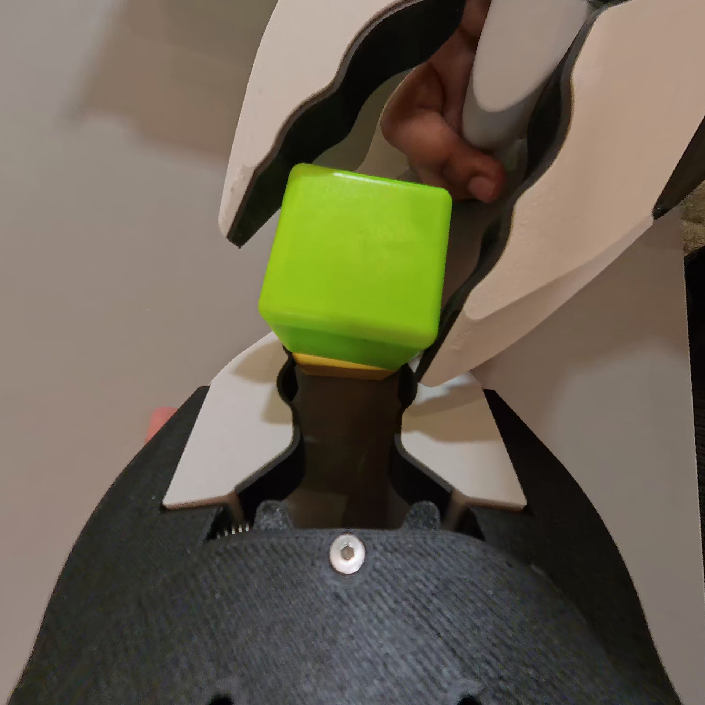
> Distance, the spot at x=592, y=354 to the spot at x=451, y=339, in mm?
149
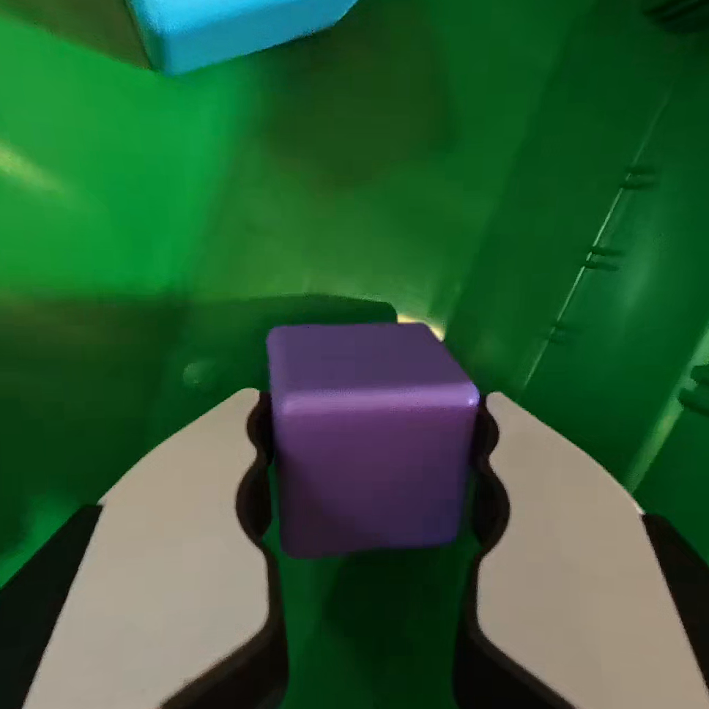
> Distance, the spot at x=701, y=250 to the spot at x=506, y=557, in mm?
101
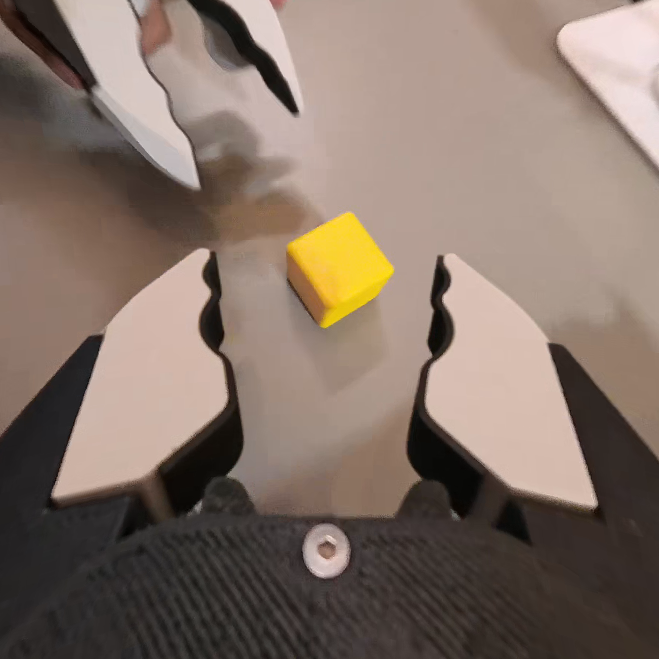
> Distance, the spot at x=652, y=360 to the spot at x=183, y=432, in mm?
286
